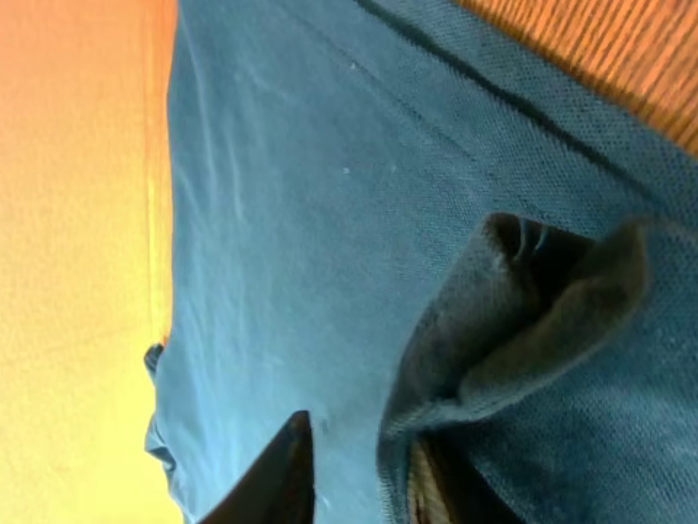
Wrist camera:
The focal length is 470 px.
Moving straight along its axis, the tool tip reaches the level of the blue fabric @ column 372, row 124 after 0.094 meters.
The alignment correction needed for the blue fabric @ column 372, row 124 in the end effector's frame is 0.000 meters right and 0.046 meters up.
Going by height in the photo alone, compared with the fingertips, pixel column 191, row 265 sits higher.
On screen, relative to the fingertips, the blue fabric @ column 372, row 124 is higher.
